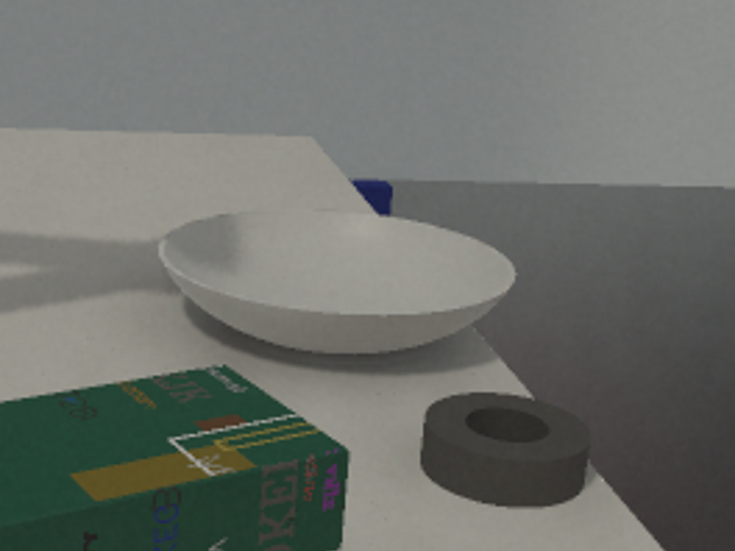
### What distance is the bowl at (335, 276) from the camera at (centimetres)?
70.1 centimeters

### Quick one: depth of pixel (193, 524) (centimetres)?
32.0 centimeters

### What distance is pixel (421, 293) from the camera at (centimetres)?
68.2 centimeters

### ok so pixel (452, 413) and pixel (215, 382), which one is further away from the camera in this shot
pixel (452, 413)

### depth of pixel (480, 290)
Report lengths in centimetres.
65.5 centimeters

